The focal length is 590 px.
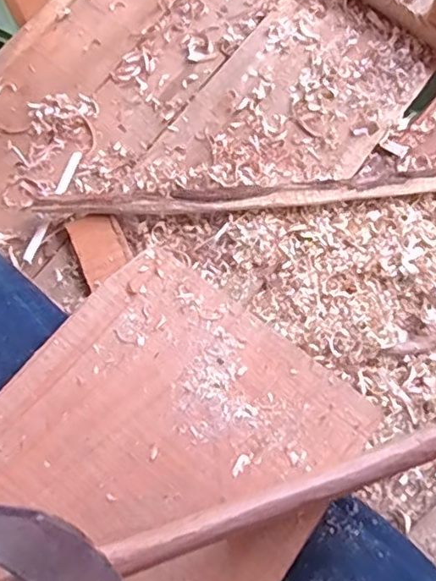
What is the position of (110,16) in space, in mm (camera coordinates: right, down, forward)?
(-113, -292, 619)

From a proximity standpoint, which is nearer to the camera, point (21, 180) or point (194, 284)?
point (194, 284)

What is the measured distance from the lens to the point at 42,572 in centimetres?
22.6

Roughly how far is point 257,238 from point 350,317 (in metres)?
0.115

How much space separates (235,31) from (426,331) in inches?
14.34

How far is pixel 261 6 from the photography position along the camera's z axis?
2.016 ft

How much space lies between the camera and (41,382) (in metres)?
0.377

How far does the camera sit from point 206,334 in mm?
391

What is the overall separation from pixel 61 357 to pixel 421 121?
1.401ft

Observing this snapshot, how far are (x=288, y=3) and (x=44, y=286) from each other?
38.6 cm

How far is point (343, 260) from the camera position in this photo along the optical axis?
561 mm

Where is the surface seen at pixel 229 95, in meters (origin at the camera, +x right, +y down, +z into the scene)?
(0.012, -0.202, 0.600)

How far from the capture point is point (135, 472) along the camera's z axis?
0.363m

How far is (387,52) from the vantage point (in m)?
0.594

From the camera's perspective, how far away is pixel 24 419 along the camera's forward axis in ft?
1.213

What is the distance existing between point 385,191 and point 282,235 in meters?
0.110

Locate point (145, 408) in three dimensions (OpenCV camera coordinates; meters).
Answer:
(-0.044, 0.071, 0.374)

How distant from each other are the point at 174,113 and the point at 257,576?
435 millimetres

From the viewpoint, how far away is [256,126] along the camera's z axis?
592 millimetres

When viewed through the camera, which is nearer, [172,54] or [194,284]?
[194,284]
